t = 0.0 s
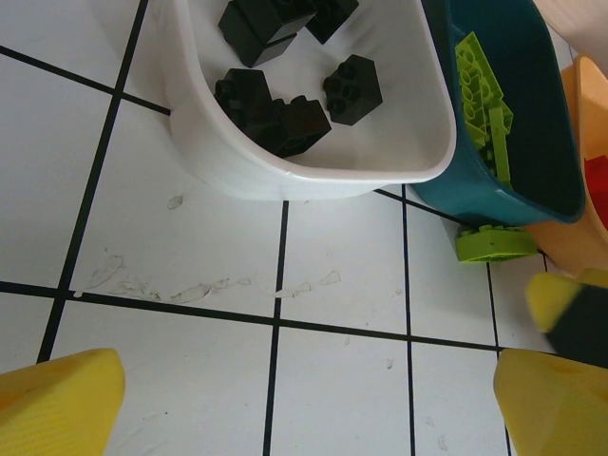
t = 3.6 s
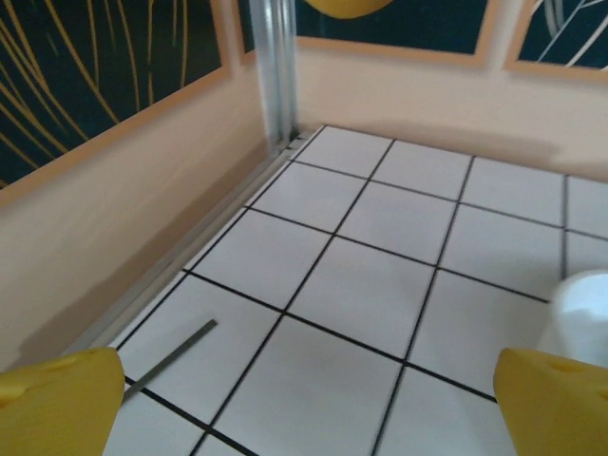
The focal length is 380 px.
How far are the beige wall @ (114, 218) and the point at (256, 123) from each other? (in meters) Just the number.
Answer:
0.240
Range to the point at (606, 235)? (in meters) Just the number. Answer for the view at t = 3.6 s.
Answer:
0.351
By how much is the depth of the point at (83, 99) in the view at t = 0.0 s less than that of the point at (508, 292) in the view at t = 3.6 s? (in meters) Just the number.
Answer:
0.134
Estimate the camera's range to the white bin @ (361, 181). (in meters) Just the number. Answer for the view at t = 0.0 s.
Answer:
0.169
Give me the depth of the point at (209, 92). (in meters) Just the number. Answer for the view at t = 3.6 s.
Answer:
0.415
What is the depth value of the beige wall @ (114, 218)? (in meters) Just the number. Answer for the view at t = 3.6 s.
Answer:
0.343
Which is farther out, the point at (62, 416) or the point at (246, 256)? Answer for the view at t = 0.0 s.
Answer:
point at (246, 256)
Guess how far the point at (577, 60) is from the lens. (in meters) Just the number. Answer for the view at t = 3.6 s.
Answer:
0.361
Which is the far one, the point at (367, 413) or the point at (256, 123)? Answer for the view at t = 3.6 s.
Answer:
point at (256, 123)
